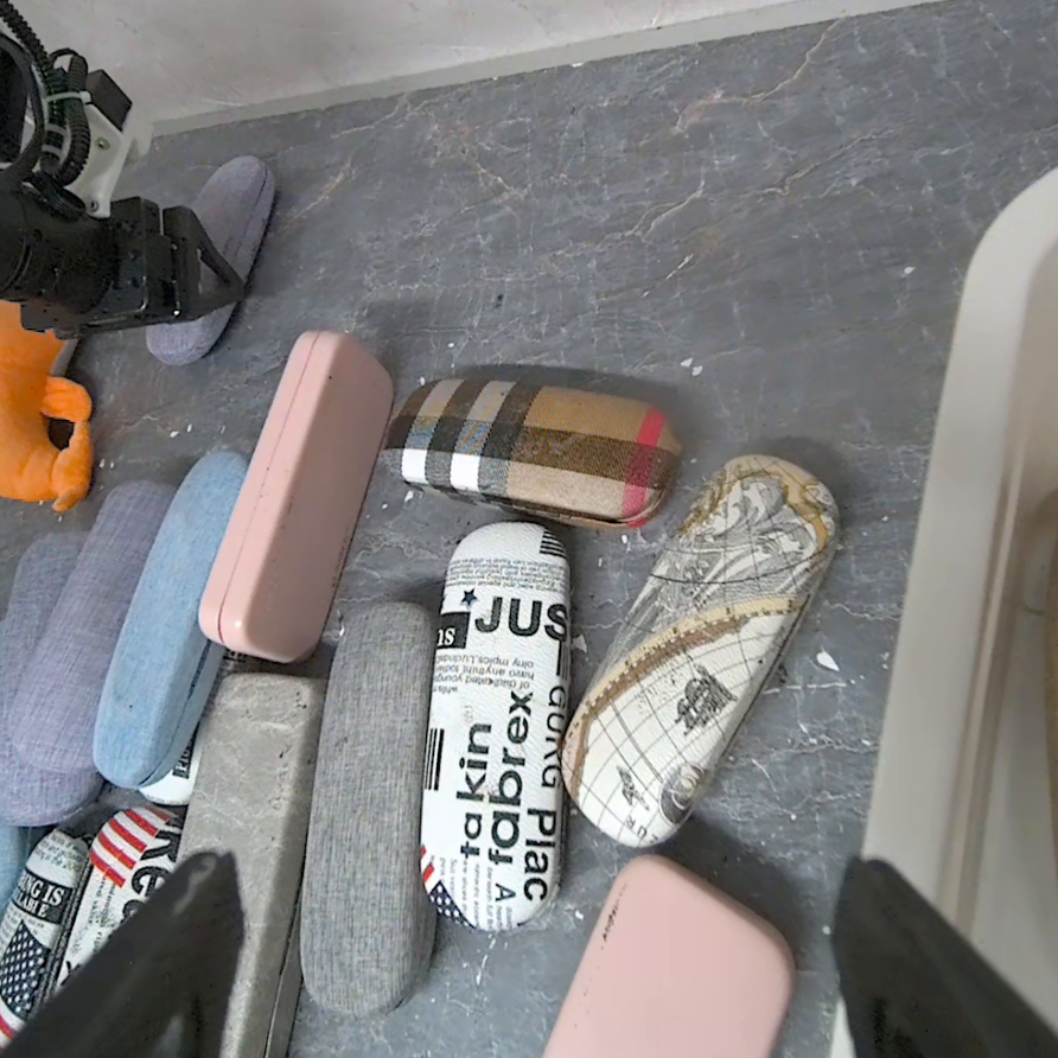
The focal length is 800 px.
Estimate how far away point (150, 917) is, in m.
0.080
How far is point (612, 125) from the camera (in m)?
0.490
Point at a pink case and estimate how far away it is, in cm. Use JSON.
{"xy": [268, 597], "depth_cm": 39.2}
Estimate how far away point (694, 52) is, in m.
0.483
